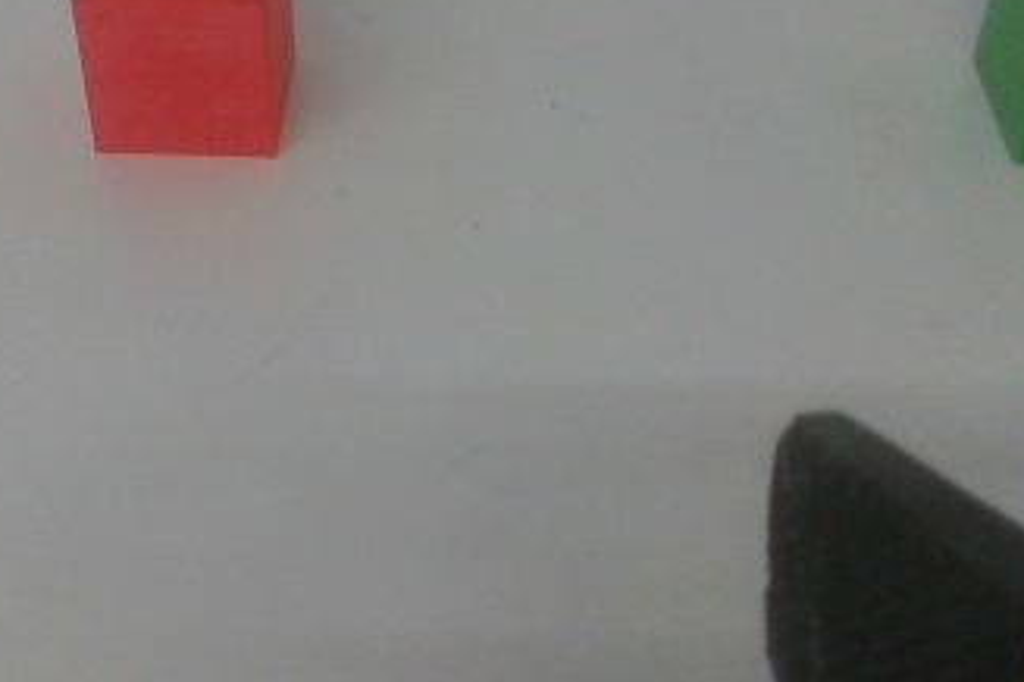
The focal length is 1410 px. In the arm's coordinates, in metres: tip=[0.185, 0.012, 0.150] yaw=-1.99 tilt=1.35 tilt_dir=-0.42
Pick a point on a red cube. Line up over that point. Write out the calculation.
Red cube: pixel (186, 23)
Where the gripper would land: below the picture
Offset right in the picture ≈ -0.034 m
Offset up in the picture ≈ 0.232 m
Picture right, in the arm's axes = (cos(yaw), sin(yaw)) = (cos(-1.99), sin(-1.99)) = (-0.407, -0.913)
Picture up, in the arm's axes = (-sin(yaw), cos(yaw)) = (0.913, -0.407)
Move = offset right * picture right + offset up * picture up = -0.034 * (-0.407, -0.913) + 0.232 * (0.913, -0.407) = (0.226, -0.063) m
Target = tip + move = (0.185, 0.012) + (0.226, -0.063) = (0.411, -0.051) m
Length of the move = sqrt(0.226^2 + (-0.063)^2) = 0.235 m
Lined up before moving (within 0.02 m)? 0.235 >= 0.02, so no
